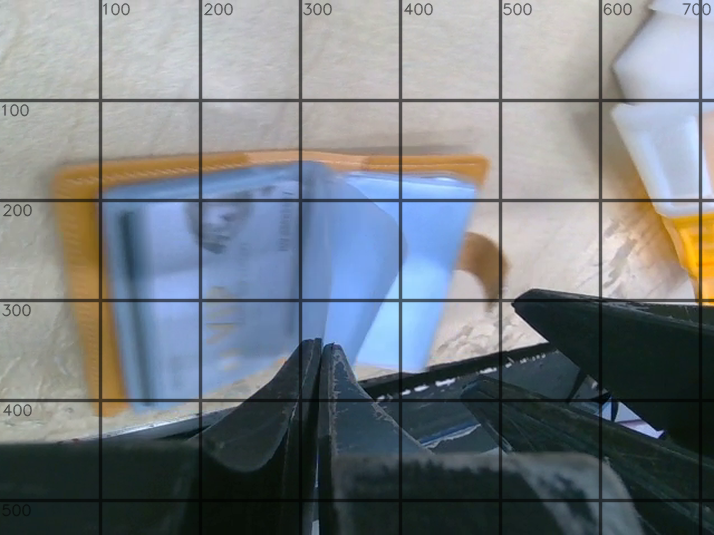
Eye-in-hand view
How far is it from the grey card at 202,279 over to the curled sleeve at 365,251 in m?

around 0.065 m

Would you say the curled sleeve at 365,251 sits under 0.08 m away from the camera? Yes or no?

no

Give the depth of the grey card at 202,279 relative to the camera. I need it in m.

around 0.172 m

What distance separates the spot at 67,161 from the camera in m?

around 0.130 m

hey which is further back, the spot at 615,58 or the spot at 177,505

the spot at 615,58

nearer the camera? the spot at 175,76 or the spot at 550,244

the spot at 175,76

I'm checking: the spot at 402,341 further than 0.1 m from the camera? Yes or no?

yes

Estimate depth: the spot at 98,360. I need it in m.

around 0.170 m

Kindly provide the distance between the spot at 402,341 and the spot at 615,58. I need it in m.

around 0.172 m

